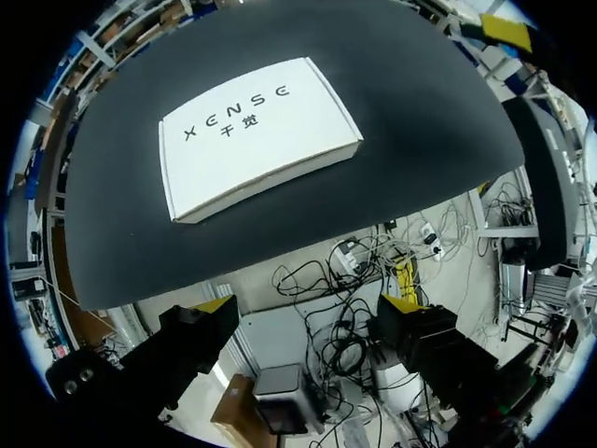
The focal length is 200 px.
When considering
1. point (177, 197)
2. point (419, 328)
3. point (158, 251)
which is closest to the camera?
point (419, 328)

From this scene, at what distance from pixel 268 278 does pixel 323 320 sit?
333mm

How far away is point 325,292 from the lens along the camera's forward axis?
910mm

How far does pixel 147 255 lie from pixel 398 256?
988mm

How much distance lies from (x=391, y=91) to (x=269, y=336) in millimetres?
1012

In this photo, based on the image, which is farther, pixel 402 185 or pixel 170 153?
pixel 402 185

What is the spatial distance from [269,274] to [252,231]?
761 mm

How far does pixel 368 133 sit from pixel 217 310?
0.233 metres

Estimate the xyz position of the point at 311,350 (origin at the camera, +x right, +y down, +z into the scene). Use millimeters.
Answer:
(20, 592, 845)

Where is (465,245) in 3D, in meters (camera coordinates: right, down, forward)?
(1.027, 0.092, 0.966)

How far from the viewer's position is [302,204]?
0.203 meters

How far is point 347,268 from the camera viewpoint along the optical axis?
0.915m

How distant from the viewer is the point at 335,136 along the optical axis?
0.529 ft

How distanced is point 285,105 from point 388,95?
16.1 cm

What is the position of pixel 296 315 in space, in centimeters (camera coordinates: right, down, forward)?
(-5.2, 39.6, 86.6)

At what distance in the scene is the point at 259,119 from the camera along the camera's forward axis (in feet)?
0.524

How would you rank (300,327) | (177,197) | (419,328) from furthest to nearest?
1. (300,327)
2. (177,197)
3. (419,328)

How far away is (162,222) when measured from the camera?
0.660 feet

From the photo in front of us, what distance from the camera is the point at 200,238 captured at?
20.1 centimetres

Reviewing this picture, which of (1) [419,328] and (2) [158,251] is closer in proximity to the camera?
(1) [419,328]

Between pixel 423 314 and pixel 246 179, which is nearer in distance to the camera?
pixel 423 314

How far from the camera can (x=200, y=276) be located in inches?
7.85

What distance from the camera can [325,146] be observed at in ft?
0.525
